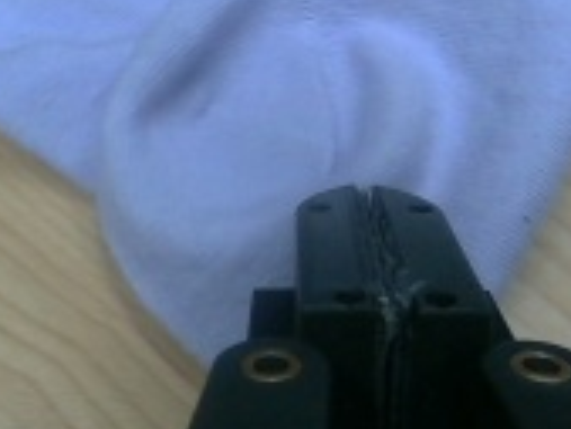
Input: What is the depth value of the surface at <136, 86>? (Unit: millimetres)
Output: 108 mm
Input: What is the distance between the camera and the surface at <136, 18>? (Unit: millimetres)
Output: 133 mm
Input: Along the viewing direction, how far away is the surface at <538, 275>? (Unit: millimetres)
Output: 116 mm
Input: I want to know how far the surface at <228, 79> is from the camera. (Unit: millimetres)
Output: 112 mm
Input: i need the depth for the surface at <420, 211>
(Unit: millimetres)
Output: 90 mm
